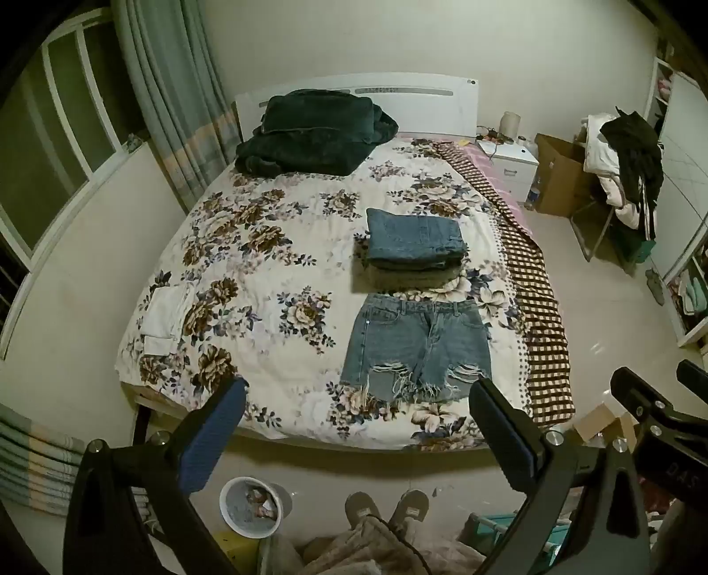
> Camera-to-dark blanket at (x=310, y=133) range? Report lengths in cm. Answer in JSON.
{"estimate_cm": 140.6}
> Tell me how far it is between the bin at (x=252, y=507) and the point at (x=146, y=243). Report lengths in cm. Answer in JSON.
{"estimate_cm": 162.3}
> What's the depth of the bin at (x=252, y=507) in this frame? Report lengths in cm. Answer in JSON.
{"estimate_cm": 91.6}
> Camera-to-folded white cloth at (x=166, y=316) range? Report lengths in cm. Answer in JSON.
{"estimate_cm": 95.1}
